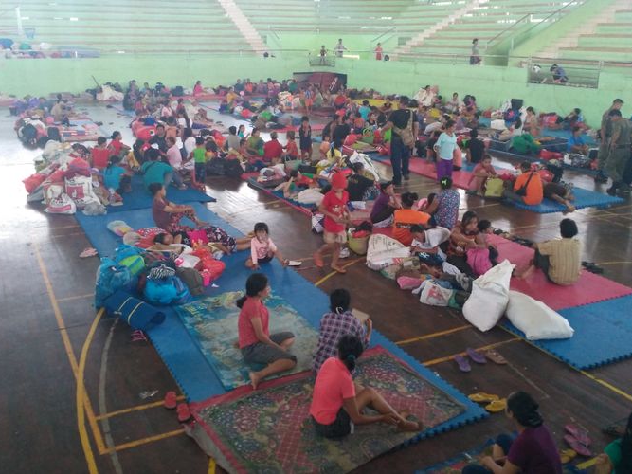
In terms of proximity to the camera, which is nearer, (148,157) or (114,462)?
(114,462)

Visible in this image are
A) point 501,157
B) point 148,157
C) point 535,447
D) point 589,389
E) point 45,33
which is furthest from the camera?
point 45,33

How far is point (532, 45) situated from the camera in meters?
24.4

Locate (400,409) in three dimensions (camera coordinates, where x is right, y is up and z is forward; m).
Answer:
(0.75, -1.53, 5.27)

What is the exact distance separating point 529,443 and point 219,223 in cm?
739

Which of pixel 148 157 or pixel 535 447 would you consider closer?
pixel 535 447

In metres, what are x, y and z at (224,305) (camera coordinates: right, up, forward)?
(-1.12, -0.84, 7.17)

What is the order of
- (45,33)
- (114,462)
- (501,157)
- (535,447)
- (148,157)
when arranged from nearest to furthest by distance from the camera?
1. (535,447)
2. (114,462)
3. (148,157)
4. (501,157)
5. (45,33)

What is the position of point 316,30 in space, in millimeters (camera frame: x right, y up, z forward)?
(52, 12527, 35821)

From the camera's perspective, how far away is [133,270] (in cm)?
723

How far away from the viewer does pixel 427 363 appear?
20.2ft

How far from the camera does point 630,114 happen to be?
18.1m

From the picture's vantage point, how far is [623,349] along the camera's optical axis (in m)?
6.40

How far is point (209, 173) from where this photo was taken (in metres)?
13.7

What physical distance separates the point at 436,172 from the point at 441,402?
29.6ft

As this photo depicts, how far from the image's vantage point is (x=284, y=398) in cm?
539

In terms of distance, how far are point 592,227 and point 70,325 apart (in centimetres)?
853

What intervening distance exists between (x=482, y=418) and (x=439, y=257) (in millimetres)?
3360

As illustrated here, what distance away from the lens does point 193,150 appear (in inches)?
502

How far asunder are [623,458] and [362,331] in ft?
7.49

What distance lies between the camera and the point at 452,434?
16.6 ft

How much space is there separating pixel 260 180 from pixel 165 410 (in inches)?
309

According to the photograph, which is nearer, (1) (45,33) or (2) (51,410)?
(2) (51,410)
